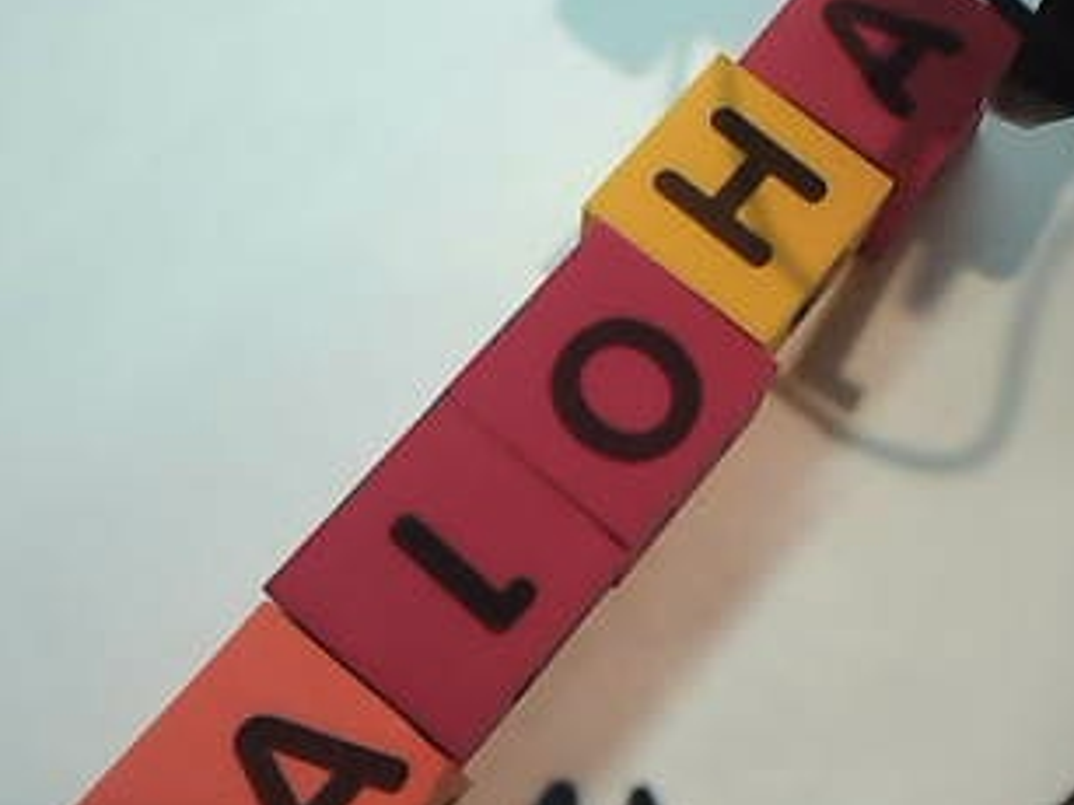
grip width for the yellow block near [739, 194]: 2.0 inches
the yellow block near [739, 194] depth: 13.9 inches
